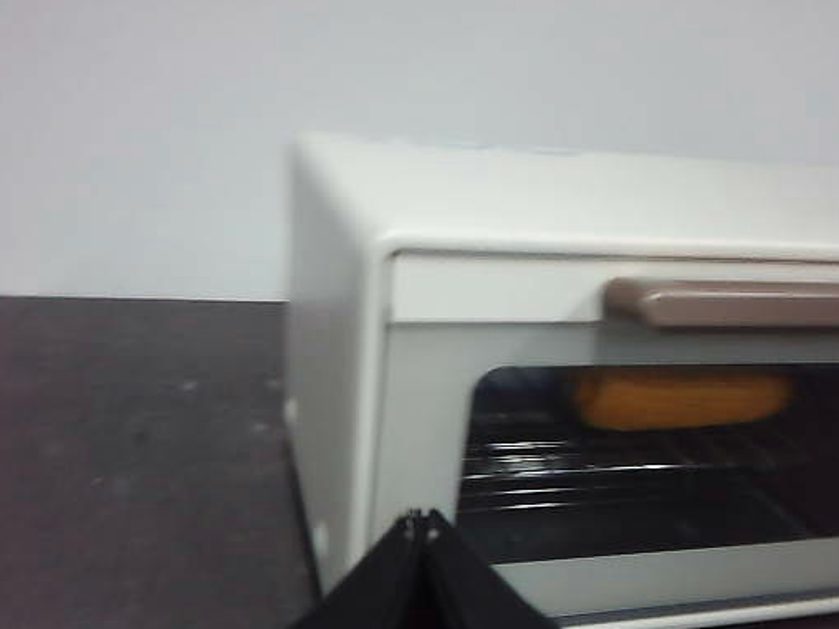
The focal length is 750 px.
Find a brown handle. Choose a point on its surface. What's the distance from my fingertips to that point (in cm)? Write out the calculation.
Where the fingertips would meet: at (427, 564), depth ≈ 12.3 cm
Brown handle: at (771, 302), depth ≈ 24.1 cm
Ahead = object depth − fingertip depth = 24.1 − 12.3 = 11.8 cm
Right of the fingertips ≈ 11.1 cm
Down from the fingertips ≈ -5.6 cm
Total distance = √(ahead² + right² + down²) = √(11.8² + 11.1² + (-5.6)²) = 17.1 cm
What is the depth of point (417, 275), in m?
0.24
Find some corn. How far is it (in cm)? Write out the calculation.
Position in the image: (682, 398)
Edge pixels: (573, 402), (790, 396)
Size in pixels = √((790 − 573)² + (402 − 396)²) = 217 px
Real size ≈ 11.3 cm
Depth = focal length × real size ÷ size in pixels = 750 × 11.3 ÷ 217 = 39.1 cm
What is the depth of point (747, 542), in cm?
33.9
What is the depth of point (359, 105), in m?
0.70
